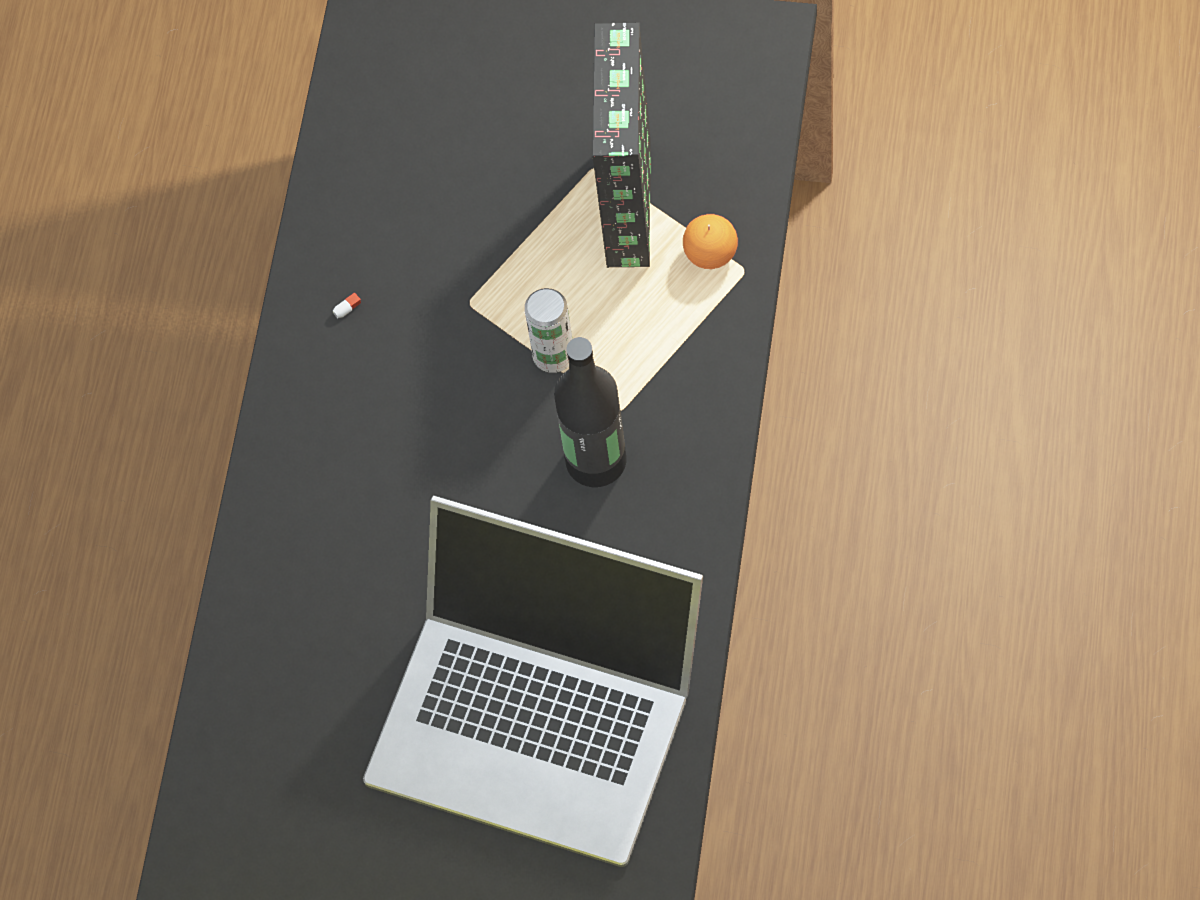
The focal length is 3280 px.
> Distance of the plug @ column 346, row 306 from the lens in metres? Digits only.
4.16
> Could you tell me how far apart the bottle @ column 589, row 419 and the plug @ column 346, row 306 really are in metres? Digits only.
0.44
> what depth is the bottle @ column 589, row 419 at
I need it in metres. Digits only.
3.88
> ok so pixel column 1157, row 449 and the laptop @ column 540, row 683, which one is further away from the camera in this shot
pixel column 1157, row 449
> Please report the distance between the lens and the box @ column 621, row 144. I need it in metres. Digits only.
3.93
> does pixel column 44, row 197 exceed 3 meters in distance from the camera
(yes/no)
Yes.
